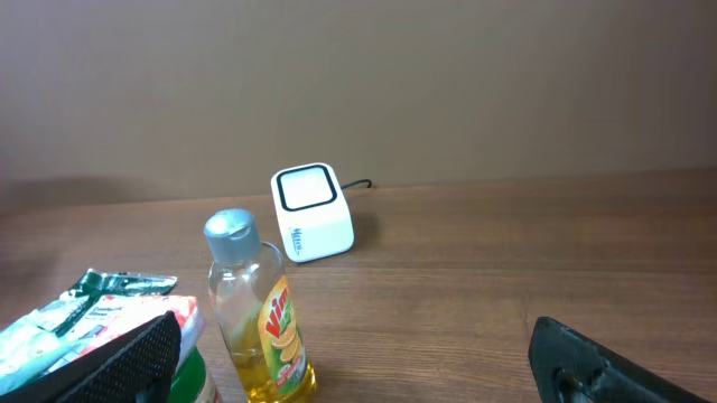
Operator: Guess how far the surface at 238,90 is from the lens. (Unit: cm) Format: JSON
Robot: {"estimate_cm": 60.6}
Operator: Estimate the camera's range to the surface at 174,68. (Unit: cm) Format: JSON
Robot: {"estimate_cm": 60.6}
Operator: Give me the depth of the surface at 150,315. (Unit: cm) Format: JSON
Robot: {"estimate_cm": 23.3}
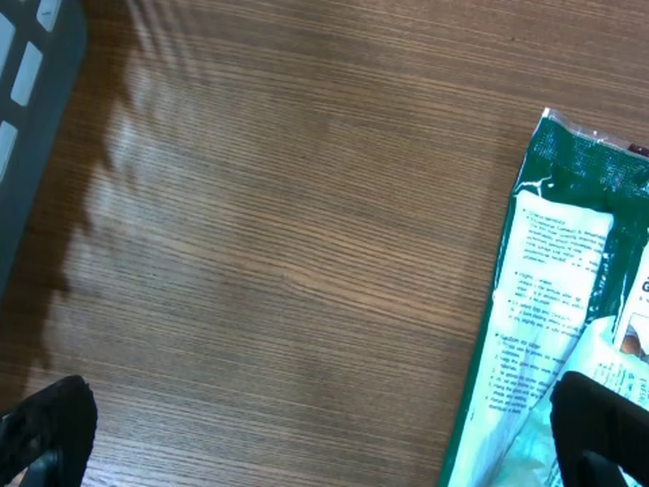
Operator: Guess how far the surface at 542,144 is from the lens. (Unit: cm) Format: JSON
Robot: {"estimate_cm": 24.0}
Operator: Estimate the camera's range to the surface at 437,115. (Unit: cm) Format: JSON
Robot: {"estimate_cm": 24.9}
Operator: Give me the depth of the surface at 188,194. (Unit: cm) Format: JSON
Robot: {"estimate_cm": 24.2}
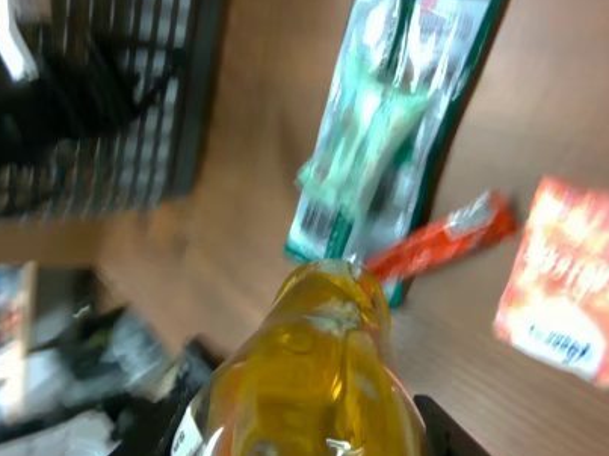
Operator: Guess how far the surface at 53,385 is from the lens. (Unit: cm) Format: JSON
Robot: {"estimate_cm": 220.7}
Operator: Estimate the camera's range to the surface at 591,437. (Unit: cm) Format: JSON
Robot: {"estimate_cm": 29.6}
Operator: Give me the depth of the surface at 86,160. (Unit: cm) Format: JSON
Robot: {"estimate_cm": 55.6}
